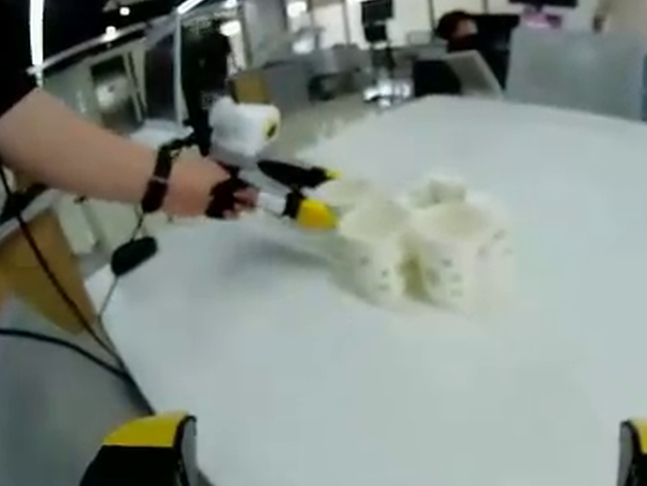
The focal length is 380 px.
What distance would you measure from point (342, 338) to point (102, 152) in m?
0.320

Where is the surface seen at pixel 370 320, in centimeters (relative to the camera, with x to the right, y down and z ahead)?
(4.6, 7.8, 37.3)

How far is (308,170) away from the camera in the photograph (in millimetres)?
494

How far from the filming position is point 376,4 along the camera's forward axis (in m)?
4.097

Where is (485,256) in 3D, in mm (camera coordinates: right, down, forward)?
(151, 12, 334)

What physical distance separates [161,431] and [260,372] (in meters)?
0.266

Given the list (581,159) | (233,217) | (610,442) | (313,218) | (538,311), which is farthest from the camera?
(581,159)

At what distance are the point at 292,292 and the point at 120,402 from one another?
0.239m

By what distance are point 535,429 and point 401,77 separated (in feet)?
17.313

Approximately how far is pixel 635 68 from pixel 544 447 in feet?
3.584

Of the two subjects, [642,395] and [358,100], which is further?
[358,100]

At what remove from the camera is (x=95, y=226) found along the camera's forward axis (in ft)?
6.144

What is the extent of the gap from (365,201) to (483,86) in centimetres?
198.8

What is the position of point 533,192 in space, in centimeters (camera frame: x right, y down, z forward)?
(32.6, -8.4, 53.0)

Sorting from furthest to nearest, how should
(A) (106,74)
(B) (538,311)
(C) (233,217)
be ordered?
(A) (106,74) → (C) (233,217) → (B) (538,311)

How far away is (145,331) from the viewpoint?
441 mm

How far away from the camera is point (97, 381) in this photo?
33.2 cm

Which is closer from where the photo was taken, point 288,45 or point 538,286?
point 538,286

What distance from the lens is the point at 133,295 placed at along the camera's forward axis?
52.3 cm

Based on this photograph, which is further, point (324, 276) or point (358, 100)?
point (358, 100)

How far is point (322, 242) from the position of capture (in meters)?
0.527

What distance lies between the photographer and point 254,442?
280 millimetres

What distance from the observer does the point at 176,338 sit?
1.366 feet
